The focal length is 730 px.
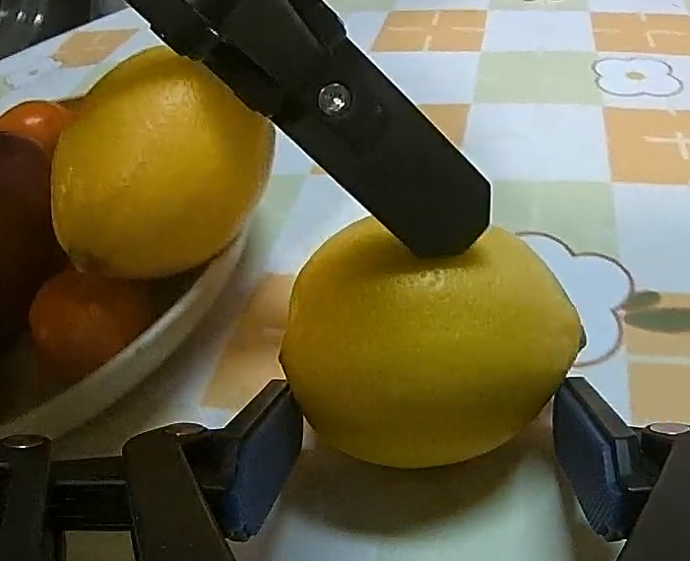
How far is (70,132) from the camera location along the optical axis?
0.170 meters

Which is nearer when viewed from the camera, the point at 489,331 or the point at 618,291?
the point at 489,331

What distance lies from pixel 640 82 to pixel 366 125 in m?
0.215

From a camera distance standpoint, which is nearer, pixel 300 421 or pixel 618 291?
pixel 300 421

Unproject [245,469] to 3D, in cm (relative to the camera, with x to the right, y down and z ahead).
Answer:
(-1.5, 2.8, 10.5)

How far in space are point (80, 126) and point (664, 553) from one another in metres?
0.154

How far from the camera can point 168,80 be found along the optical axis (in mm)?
166

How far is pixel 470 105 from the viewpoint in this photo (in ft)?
0.950

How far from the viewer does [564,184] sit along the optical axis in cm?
23.9

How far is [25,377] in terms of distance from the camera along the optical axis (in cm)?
19.5

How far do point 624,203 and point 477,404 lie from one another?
132 mm

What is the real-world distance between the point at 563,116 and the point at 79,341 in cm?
19.6

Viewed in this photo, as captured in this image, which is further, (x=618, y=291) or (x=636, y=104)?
(x=636, y=104)

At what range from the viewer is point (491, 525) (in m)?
0.151

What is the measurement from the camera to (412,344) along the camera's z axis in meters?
0.120

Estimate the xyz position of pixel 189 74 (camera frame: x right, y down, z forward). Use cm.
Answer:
(-3.8, -4.8, 16.8)

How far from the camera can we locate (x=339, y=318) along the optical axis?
0.409 ft

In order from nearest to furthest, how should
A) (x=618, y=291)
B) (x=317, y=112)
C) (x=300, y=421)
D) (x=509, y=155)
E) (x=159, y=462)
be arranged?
1. (x=159, y=462)
2. (x=317, y=112)
3. (x=300, y=421)
4. (x=618, y=291)
5. (x=509, y=155)

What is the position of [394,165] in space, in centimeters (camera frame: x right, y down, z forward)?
(0.8, -1.9, 12.3)

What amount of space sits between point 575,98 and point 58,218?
0.678 ft

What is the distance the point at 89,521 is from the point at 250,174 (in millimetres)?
106

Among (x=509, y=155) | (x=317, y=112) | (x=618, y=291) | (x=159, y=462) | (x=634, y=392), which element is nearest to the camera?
(x=159, y=462)

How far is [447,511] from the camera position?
0.156 meters
